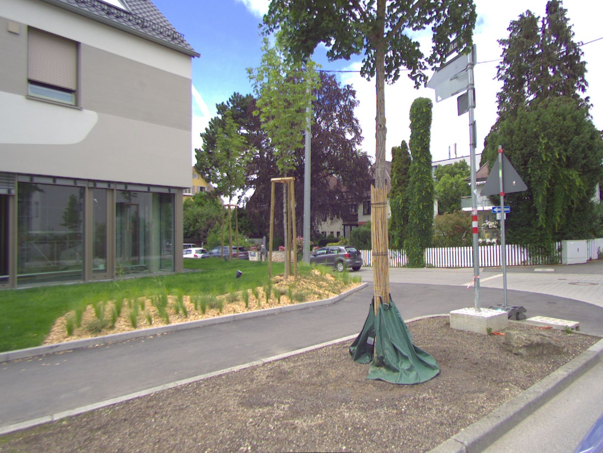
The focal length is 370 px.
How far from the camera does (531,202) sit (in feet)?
58.5

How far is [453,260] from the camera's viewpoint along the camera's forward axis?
19.4 metres

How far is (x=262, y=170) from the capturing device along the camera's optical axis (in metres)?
39.8

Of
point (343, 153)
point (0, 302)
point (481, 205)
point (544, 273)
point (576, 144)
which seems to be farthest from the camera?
point (481, 205)

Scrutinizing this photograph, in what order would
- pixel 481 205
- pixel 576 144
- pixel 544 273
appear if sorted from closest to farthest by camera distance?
pixel 544 273 → pixel 576 144 → pixel 481 205

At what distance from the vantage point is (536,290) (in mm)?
10051

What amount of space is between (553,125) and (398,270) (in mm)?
9524

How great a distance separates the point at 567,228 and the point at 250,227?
33.7 m

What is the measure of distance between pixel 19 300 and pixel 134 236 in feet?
26.6

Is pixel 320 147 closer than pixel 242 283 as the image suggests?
No

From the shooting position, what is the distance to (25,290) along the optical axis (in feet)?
26.4

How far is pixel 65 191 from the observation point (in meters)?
14.6

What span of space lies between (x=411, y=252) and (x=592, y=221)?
8.95 metres

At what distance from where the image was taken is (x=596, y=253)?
18.3 m

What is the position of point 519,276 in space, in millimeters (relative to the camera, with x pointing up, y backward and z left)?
(-1862, -14142, -8453)

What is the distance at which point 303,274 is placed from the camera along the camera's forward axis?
9568mm

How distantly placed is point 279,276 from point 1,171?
6.93m

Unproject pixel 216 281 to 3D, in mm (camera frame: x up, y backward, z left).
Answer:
(-1168, -8460, 1885)

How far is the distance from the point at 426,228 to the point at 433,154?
13.5 ft

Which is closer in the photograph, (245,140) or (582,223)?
(245,140)

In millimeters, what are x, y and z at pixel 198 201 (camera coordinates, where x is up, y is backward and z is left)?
(3649, -56301, 15253)

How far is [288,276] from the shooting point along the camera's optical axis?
936 centimetres

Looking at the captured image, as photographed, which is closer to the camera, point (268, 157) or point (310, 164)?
point (310, 164)
